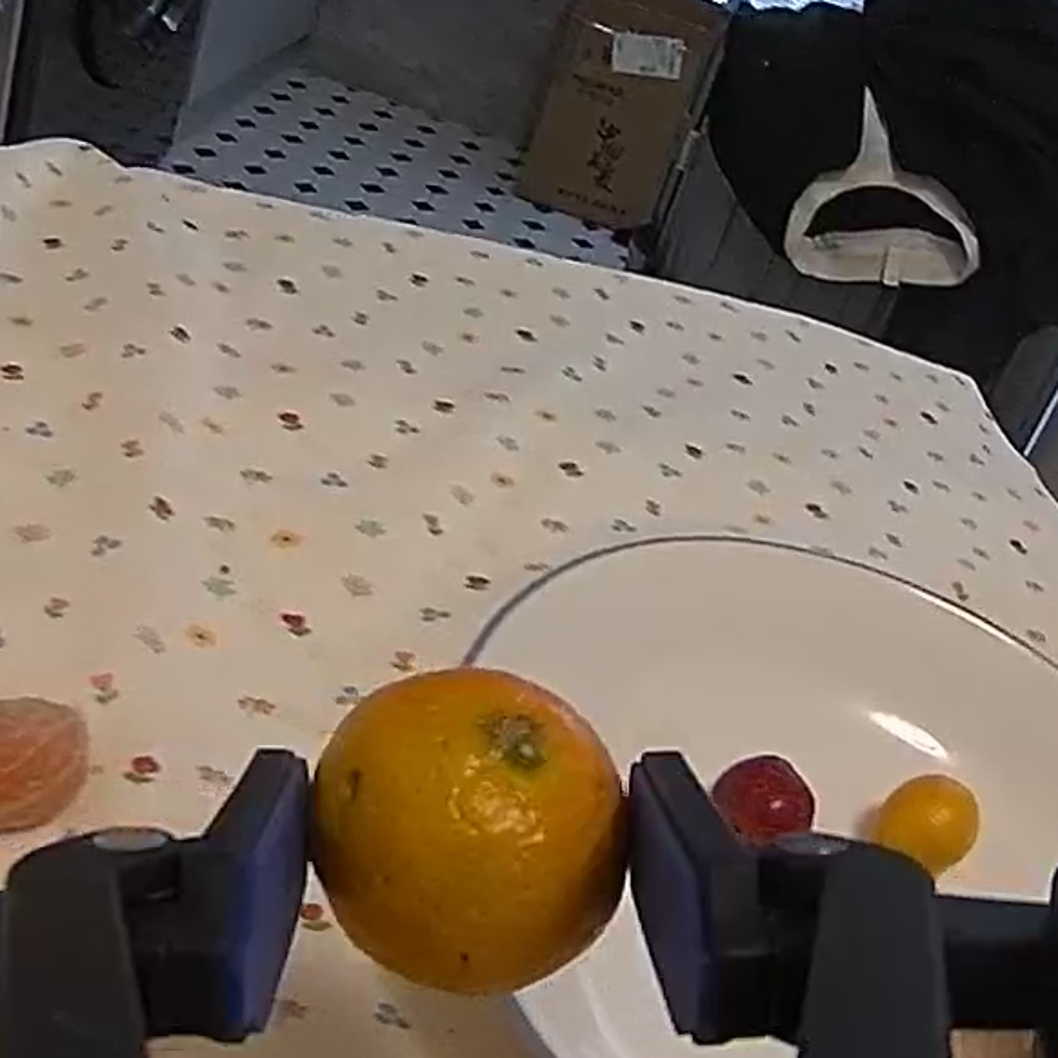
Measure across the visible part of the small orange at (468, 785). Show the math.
Physical span ≈ 3.4 cm
Opposite edges: (468, 669), (468, 991)
Apparent span = 991 - 669 = 322 px
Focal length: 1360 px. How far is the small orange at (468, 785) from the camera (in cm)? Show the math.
Distance = focal length * physical span / apparent span = 1360 * 3.4 / 322 = 14.4 cm
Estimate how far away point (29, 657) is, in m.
0.29
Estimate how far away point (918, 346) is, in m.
1.23
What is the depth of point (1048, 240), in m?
1.14
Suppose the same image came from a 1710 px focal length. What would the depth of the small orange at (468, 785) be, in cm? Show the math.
Distance = focal length * physical span / apparent span = 1710 * 3.4 / 322 = 18.1 cm
